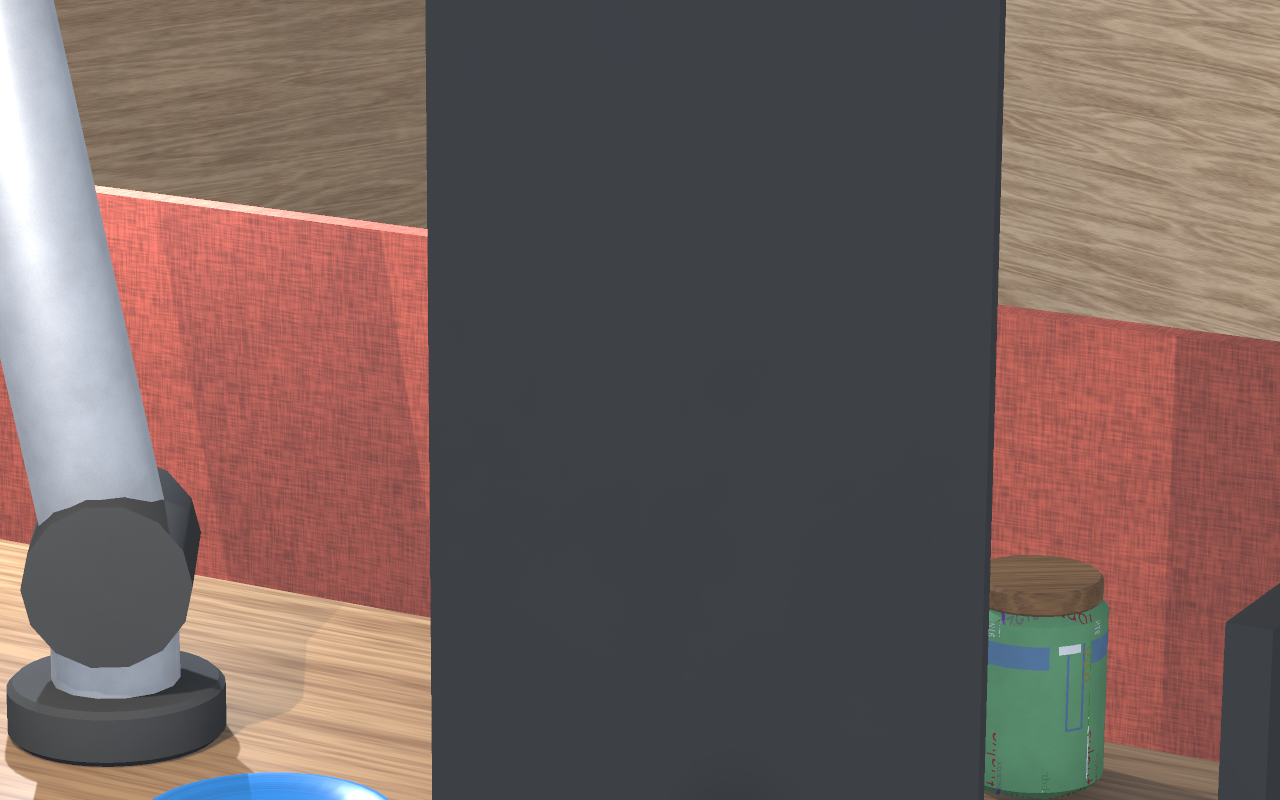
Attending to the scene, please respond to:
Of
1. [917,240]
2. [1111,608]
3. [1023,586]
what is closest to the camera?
[917,240]

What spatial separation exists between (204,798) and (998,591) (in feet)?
1.572

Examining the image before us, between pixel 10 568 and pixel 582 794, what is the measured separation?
875 mm

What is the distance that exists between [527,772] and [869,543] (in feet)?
0.697

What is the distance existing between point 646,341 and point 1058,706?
1.635ft

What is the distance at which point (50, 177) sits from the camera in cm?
246.6

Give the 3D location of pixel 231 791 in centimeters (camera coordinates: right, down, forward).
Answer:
(-23.9, 22.9, 245.4)

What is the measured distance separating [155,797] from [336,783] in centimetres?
10.6

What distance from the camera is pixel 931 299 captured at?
2.076m

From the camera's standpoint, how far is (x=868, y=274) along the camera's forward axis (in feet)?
6.802

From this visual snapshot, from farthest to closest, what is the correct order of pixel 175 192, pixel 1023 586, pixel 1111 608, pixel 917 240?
pixel 175 192, pixel 1111 608, pixel 1023 586, pixel 917 240

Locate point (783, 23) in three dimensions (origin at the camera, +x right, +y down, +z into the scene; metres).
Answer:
(0.070, -0.183, 2.042)

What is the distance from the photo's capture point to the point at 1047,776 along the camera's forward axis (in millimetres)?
2477

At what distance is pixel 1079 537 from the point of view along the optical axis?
2.780 m

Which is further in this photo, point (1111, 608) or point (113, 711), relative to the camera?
point (1111, 608)

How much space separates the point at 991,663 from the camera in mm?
2470

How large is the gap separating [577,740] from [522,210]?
0.911 feet

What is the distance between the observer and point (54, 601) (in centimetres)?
251.1

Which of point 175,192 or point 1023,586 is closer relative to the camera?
point 1023,586

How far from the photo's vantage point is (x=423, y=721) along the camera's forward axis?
102.92 inches

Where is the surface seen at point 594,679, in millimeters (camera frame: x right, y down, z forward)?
(-23, 142, 2131)

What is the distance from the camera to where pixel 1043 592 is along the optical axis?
8.048ft
